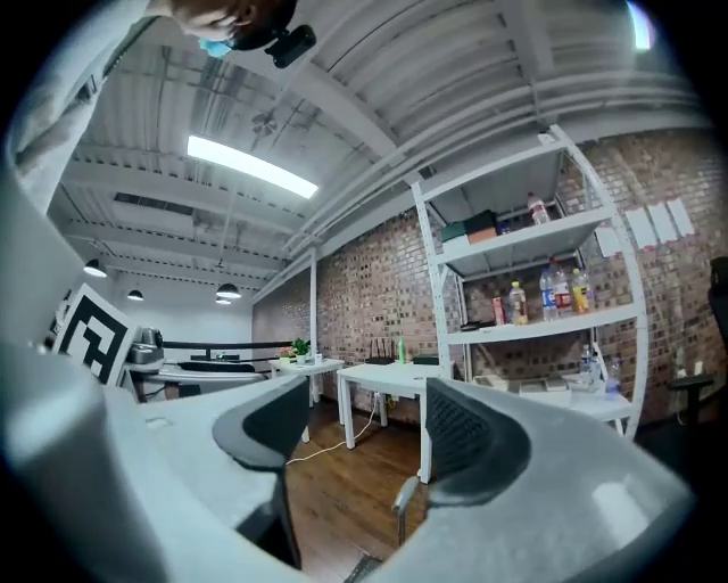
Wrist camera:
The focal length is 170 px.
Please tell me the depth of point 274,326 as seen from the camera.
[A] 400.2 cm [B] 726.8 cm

[A]

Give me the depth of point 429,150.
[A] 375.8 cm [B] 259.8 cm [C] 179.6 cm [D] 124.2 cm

[D]

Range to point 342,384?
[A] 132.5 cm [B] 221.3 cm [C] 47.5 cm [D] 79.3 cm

[A]

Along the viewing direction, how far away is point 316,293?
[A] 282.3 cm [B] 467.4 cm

[A]

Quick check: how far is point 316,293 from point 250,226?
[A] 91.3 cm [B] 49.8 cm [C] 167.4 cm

[C]

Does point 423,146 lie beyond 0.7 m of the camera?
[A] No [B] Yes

[B]

